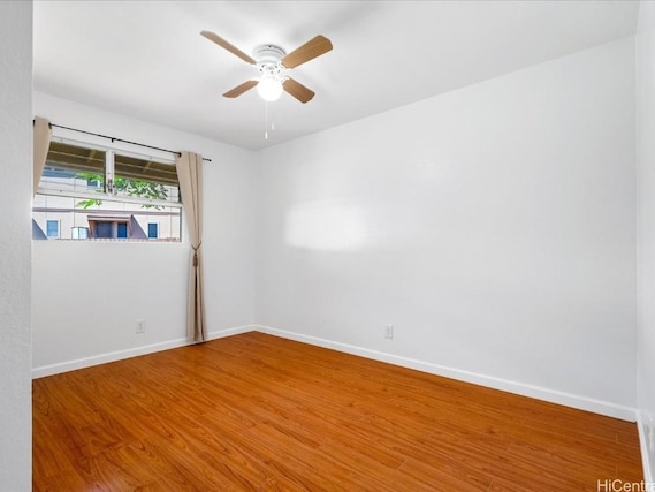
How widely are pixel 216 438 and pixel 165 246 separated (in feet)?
8.21

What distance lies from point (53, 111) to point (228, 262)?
2.38m

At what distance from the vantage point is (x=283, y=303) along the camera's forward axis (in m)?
4.41

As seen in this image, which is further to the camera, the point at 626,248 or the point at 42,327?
the point at 42,327

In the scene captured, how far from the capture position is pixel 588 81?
2360mm

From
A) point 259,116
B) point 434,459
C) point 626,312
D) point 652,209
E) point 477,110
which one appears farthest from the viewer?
point 259,116

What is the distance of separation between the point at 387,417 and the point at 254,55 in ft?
8.98

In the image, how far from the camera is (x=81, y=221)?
10.7 ft

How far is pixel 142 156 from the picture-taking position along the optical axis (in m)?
3.70

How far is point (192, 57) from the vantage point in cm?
243

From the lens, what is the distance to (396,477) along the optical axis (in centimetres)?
167

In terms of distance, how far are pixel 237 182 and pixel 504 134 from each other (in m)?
3.29

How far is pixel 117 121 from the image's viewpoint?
3.46m

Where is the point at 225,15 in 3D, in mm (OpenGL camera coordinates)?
(-633, 1419, -2015)

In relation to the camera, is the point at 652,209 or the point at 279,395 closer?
the point at 652,209

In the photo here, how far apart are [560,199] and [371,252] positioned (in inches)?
67.3

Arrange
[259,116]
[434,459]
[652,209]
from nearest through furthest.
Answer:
[652,209], [434,459], [259,116]

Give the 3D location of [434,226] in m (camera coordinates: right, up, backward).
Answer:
(1.00, 0.18, -3.10)

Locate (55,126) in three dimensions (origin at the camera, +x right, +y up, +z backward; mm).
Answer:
(-2542, 1120, -3037)

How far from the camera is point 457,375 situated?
294 centimetres

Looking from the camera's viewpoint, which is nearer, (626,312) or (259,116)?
(626,312)

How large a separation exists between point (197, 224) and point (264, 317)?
159 cm

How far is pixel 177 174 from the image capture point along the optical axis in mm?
3889
